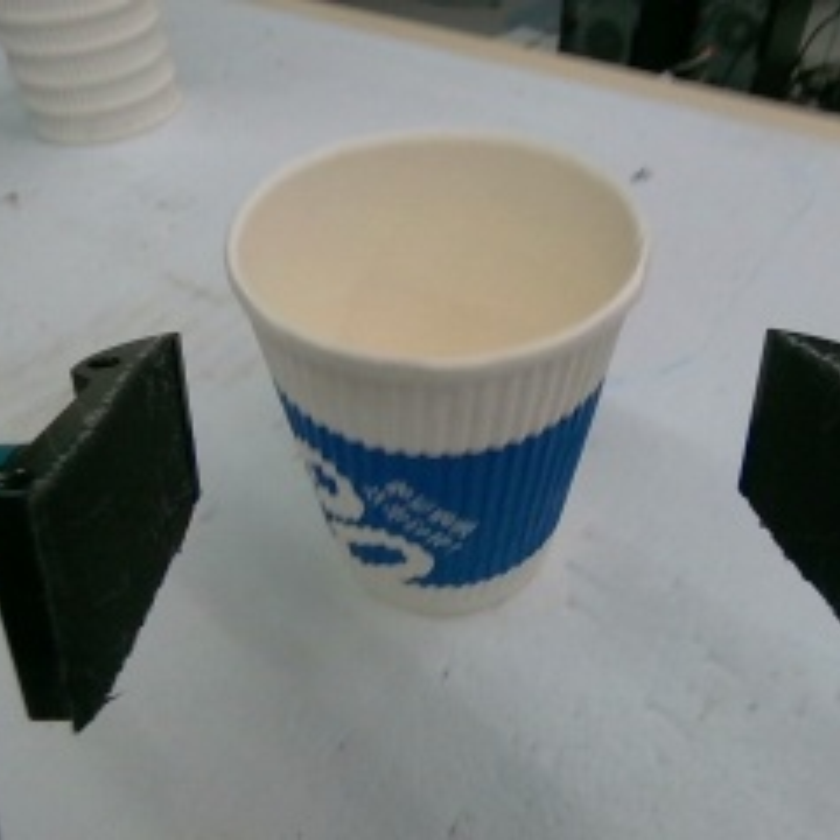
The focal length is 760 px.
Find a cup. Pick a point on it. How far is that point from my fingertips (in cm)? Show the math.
Where the fingertips would meet: pixel (468, 463), depth ≈ 11.2 cm
Cup: pixel (85, 50), depth ≈ 35.1 cm
Ahead = object depth - fingertip depth = 35.1 - 11.2 = 23.9 cm
Right of the fingertips ≈ -15.9 cm
Down from the fingertips ≈ -17.7 cm
Straight-line distance = √(ahead² + right² + down²) = √(23.9² + (-15.9)² + (-17.7)²) = 33.7 cm
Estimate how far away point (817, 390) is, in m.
0.096
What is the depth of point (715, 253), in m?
0.287
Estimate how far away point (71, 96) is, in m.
0.364
